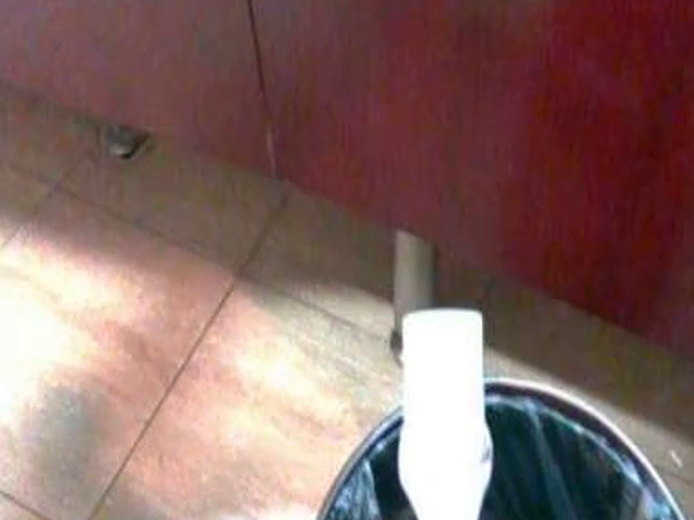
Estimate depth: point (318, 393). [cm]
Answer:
Its depth is about 67.6 cm.
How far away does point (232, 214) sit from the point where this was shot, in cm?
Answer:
Roughly 83.1 cm.
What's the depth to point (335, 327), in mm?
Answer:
Approximately 723 mm.
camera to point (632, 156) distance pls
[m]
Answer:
About 0.404 m.
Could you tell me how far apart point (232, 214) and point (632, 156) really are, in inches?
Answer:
Straight line: 21.8 in.
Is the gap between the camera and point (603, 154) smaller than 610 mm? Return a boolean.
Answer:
true
